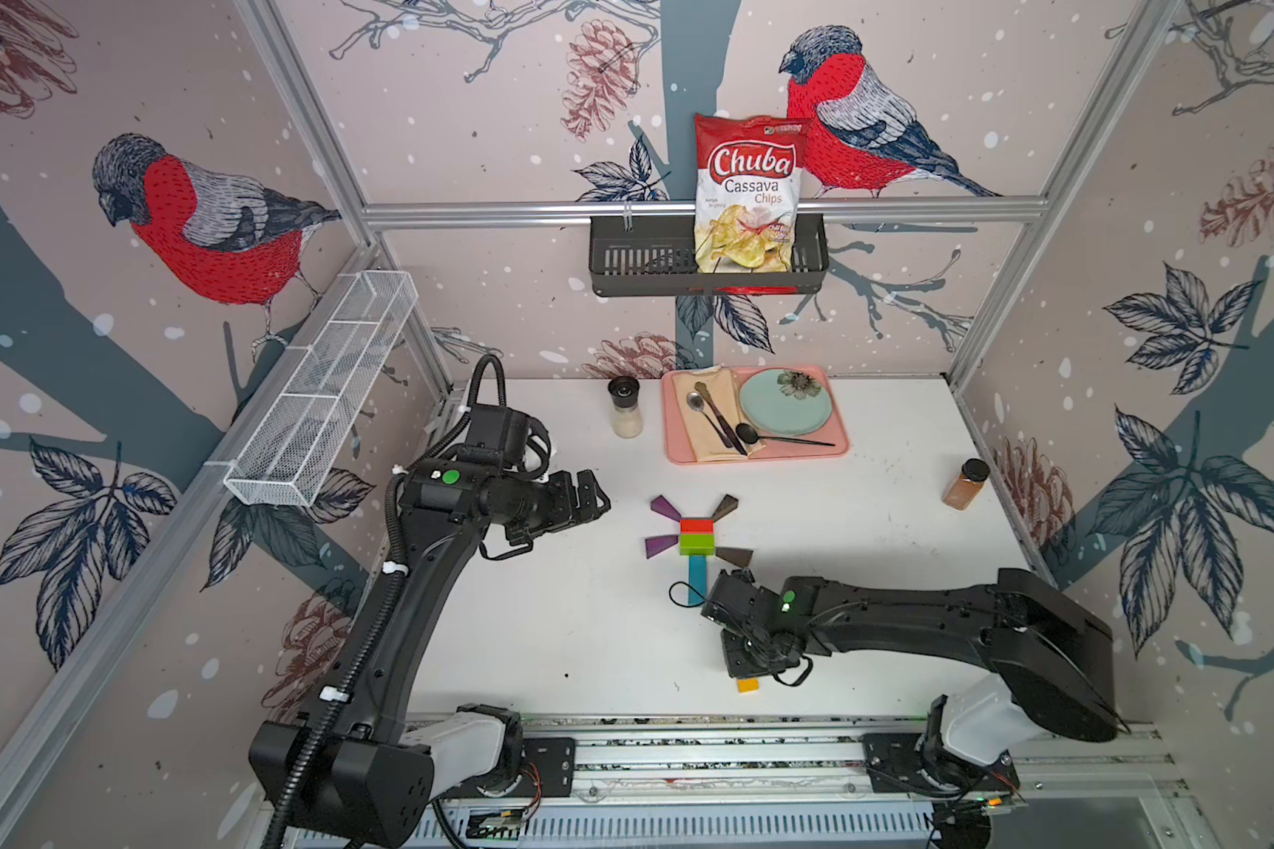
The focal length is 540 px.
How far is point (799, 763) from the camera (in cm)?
76.1
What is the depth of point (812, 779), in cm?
73.9
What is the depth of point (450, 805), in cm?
72.4
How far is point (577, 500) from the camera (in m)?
0.669
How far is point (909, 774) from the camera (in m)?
0.734
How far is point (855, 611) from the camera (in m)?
0.552
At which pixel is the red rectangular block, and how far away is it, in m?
(687, 526), 0.966 m
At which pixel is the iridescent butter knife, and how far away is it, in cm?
(738, 445), 110.6 cm
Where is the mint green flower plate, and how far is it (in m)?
(772, 402), 1.174 m
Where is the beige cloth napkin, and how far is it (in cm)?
(706, 443), 110.6 cm
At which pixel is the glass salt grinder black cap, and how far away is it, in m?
(628, 423), 1.106 m
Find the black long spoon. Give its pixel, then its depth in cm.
(746, 432), 110.8 cm
